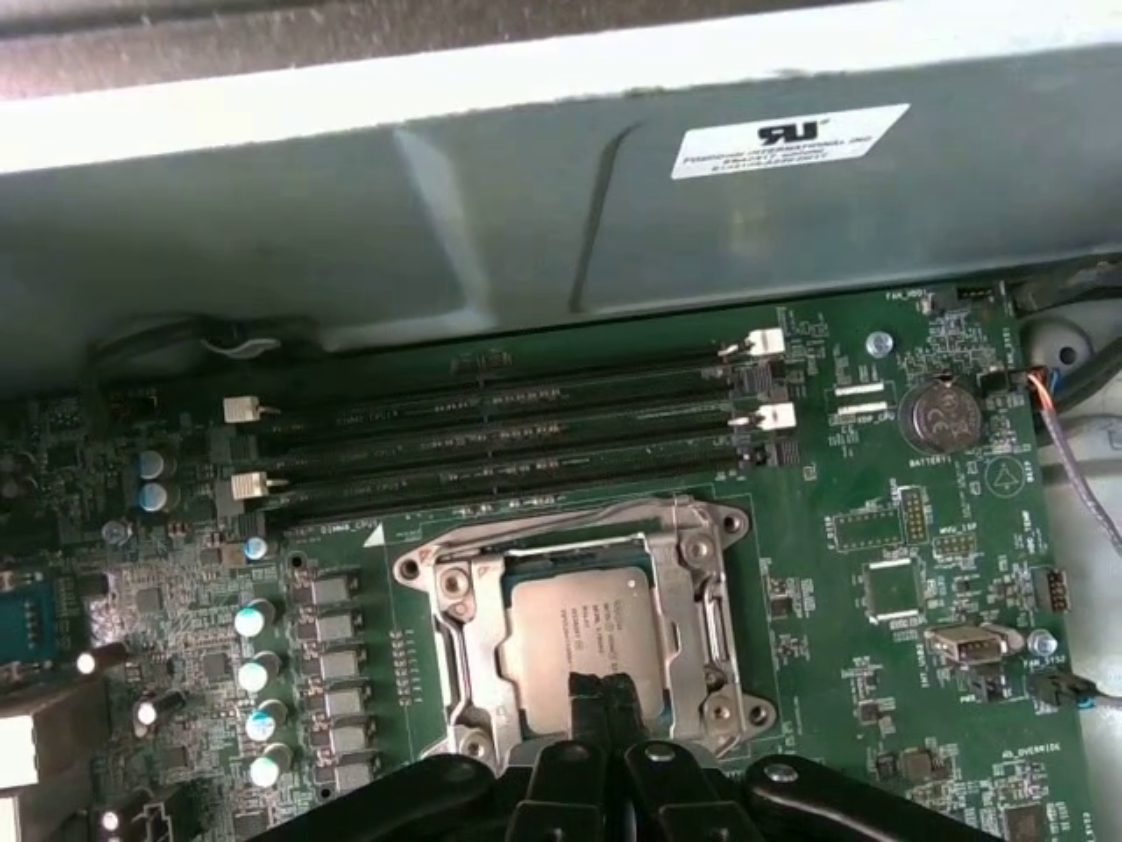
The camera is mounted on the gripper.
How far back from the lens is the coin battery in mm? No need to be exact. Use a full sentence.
The camera sees the coin battery at a depth of 201 mm.
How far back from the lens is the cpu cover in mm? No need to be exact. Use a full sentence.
The camera sees the cpu cover at a depth of 195 mm.
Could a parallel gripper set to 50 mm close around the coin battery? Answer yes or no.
yes
